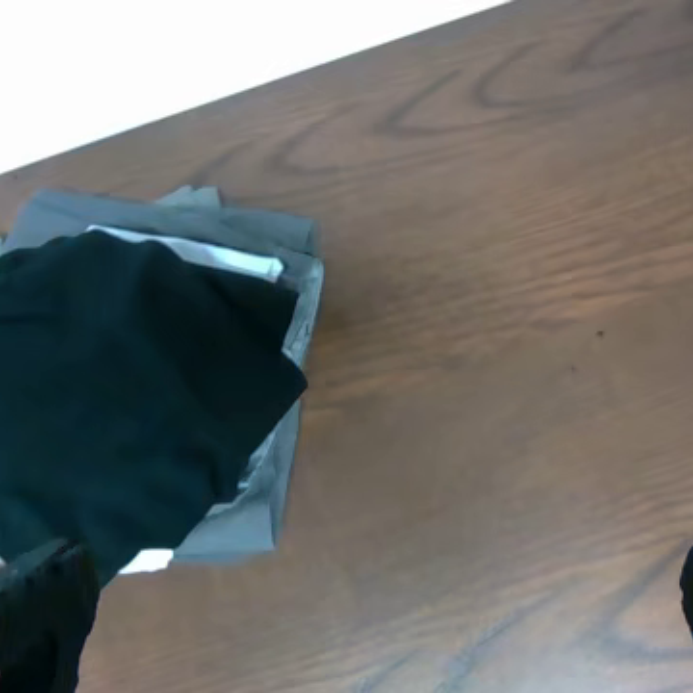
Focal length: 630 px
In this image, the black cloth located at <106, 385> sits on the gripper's left.
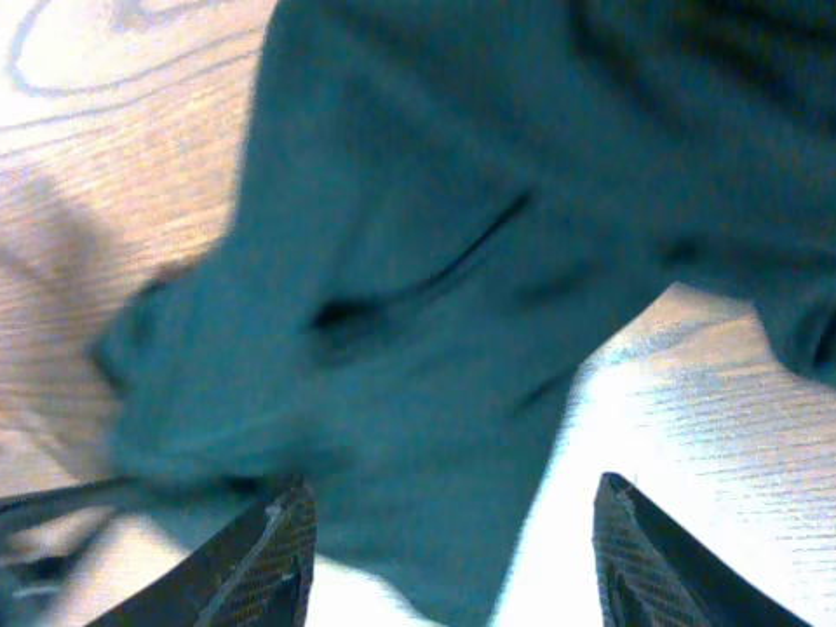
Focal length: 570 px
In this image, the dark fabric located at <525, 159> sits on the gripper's right.
